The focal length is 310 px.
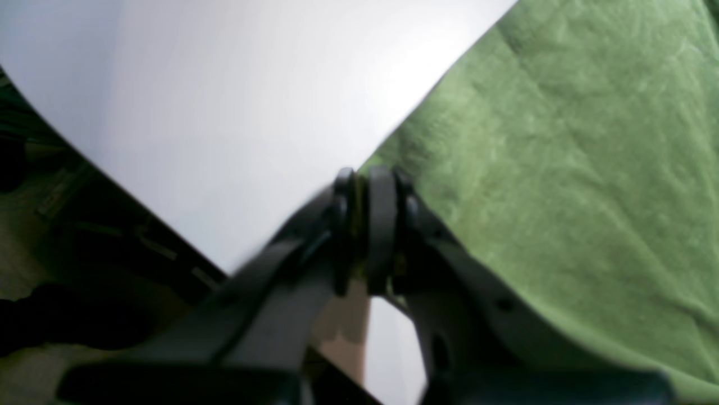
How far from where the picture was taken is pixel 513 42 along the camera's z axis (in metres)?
0.14

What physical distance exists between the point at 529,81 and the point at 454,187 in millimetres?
62

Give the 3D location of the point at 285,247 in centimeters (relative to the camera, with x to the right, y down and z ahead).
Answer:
(-2.1, 1.1, 7.8)

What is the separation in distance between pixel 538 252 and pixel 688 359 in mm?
102

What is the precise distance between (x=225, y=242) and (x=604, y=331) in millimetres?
171

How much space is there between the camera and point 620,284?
0.468 feet

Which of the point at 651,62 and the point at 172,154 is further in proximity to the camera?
the point at 651,62

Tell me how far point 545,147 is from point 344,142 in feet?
0.30

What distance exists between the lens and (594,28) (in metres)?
0.14

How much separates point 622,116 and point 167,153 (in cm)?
20.0

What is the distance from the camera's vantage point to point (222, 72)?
0.11m

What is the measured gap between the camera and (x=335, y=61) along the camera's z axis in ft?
0.39

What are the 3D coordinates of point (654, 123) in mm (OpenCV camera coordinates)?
(143, -41, 149)

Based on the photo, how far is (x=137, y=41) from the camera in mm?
106

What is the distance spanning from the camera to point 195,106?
0.360ft

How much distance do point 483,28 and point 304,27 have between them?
3.05 inches

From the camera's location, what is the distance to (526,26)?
5.41 inches

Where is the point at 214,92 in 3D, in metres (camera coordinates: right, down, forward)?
(-0.055, -0.041, 0.111)

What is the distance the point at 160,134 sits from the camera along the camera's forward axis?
0.11m
